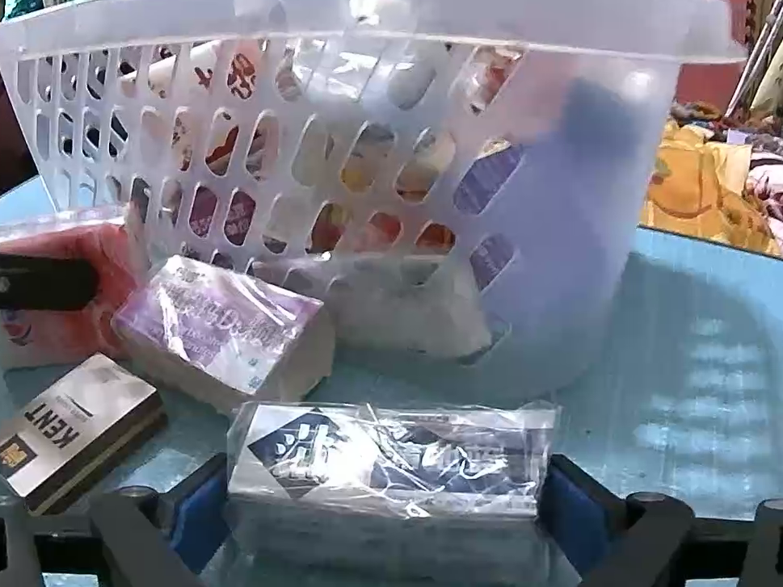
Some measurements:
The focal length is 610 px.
**If one arm comes in from the left edge of the photo and another from the right, which arm is farther from the KENT box at x=77, y=431, right or left?**
right

**If the image is split into two equal columns numbered 0 and 1 from the right, which holds the KENT box at x=77, y=431, column 1 or column 0?**
column 1

**If an ultrasonic sensor beside the lens pinged both, which echo would return last: the purple tissue pack at x=221, y=329 or the dark-printed wrapped pack at x=392, y=455?**
the purple tissue pack

**Someone told to hand over the left one of the dark-printed wrapped pack at x=392, y=455 and the purple tissue pack at x=221, y=329, as seen in this photo, gives the dark-printed wrapped pack at x=392, y=455. Was that wrong?**
yes

**Turning the picture a quarter turn clockwise, is the dark-printed wrapped pack at x=392, y=455 then below or above the purple tissue pack at x=221, y=329?**
below

